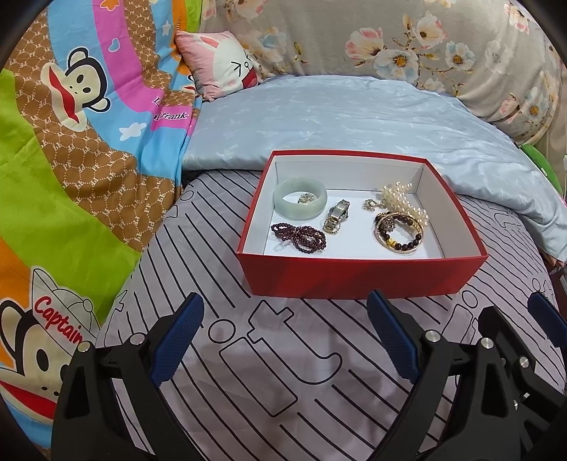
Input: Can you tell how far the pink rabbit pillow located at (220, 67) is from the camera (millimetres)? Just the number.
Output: 636
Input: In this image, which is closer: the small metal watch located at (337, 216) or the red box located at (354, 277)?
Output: red box
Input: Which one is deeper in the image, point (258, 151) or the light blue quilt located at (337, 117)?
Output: light blue quilt located at (337, 117)
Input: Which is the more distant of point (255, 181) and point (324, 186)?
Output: point (255, 181)
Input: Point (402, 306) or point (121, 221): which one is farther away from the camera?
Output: point (121, 221)
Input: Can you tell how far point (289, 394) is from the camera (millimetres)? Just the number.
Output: 141
